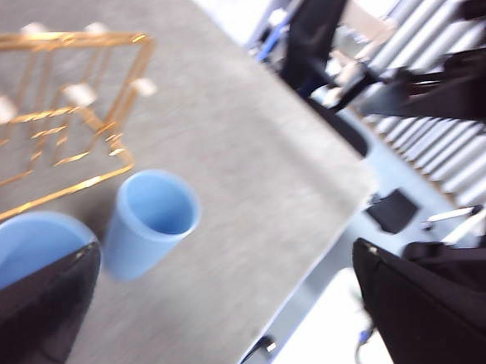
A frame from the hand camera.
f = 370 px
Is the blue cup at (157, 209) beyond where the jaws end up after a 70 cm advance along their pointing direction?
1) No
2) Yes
1

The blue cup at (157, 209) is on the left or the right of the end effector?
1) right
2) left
2

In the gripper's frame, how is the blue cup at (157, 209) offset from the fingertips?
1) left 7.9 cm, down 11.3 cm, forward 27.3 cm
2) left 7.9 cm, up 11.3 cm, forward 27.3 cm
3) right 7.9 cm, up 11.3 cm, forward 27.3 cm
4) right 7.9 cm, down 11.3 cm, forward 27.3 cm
1

